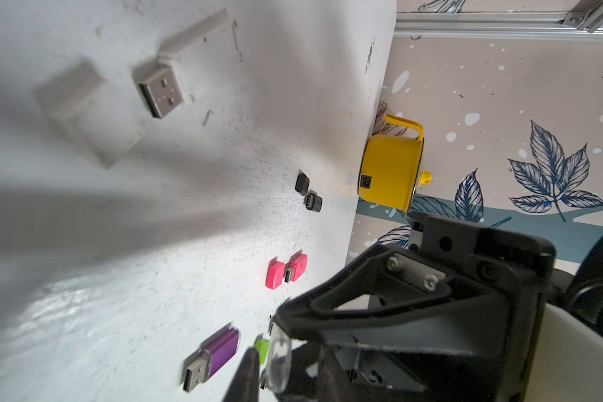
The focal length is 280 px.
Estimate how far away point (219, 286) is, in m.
0.166
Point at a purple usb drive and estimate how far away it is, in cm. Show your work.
Position in the image: (216, 354)
Edge pixels: (183, 385), (239, 331)
Size in pixels = √((239 - 183)² + (385 - 331)²) = 78 px
True size ≈ 4.7 cm
Distance = focal length · true size / size in pixels = 280 · 4.7 / 78 = 16.9 cm
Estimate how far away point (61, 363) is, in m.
0.086
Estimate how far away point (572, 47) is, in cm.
65.1
